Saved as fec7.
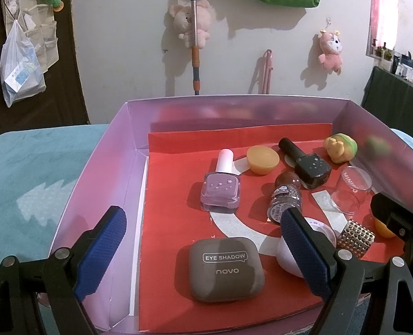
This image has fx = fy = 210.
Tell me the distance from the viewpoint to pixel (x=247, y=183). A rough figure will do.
22 centimetres

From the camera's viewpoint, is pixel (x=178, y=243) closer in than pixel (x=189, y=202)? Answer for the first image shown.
Yes

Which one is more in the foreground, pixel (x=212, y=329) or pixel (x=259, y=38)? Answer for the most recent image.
Pixel (x=212, y=329)

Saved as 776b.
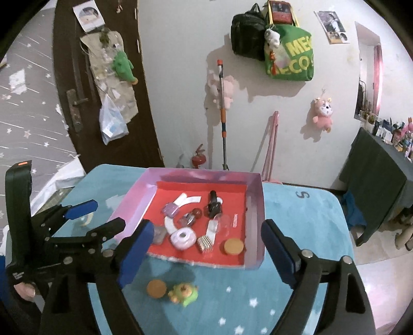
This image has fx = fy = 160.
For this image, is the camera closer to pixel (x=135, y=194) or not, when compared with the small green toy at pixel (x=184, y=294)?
No

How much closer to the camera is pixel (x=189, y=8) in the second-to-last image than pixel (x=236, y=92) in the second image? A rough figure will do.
25 centimetres

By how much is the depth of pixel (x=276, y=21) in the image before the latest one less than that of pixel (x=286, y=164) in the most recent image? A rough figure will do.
39 centimetres

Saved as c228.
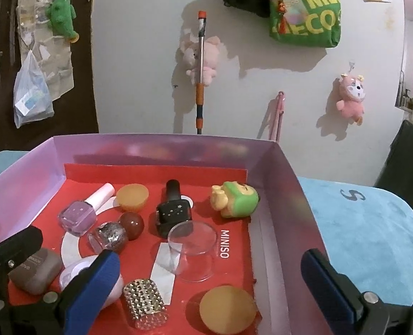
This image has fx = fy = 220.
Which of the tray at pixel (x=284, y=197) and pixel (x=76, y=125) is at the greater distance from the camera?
Pixel (x=76, y=125)

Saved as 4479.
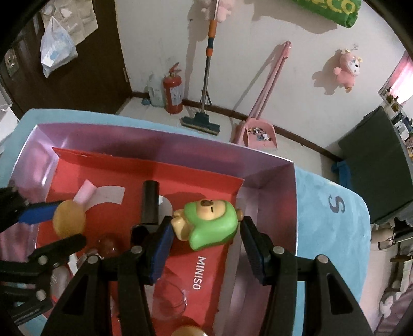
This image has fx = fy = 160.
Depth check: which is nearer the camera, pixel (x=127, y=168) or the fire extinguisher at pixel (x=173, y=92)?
Pixel (x=127, y=168)

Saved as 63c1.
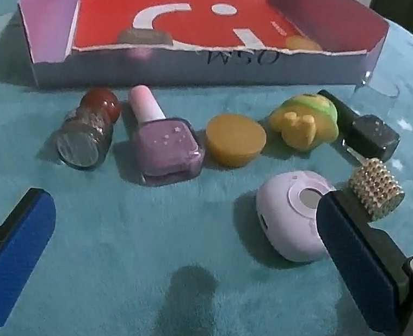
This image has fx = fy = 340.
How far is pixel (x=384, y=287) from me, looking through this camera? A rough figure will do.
7 centimetres

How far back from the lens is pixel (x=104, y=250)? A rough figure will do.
15 centimetres

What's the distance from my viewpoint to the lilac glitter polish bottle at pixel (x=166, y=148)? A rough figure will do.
18 centimetres

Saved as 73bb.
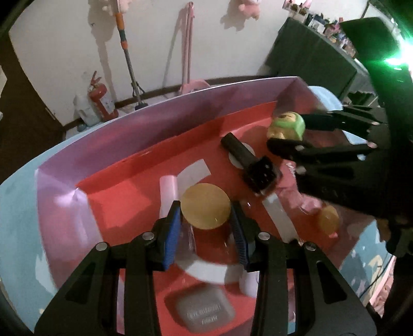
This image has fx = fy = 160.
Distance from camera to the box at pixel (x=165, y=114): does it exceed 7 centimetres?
Yes

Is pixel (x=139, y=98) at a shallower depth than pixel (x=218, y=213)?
No

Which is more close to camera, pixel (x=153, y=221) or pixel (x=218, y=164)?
Pixel (x=153, y=221)

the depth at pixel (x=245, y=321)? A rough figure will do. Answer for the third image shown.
11 centimetres

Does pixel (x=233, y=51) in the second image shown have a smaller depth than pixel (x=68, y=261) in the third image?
No

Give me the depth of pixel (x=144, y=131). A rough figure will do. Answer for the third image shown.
125 centimetres

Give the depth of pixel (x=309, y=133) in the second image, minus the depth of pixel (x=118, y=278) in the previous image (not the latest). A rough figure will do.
87 centimetres

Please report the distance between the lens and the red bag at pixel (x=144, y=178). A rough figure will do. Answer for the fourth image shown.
16 centimetres

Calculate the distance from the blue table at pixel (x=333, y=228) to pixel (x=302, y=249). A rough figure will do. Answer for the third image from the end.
7 centimetres

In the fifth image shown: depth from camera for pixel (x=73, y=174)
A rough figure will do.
18 centimetres

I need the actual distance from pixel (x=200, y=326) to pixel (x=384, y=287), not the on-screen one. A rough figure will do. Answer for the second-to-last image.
9 centimetres

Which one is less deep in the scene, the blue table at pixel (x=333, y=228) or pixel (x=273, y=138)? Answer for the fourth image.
The blue table at pixel (x=333, y=228)

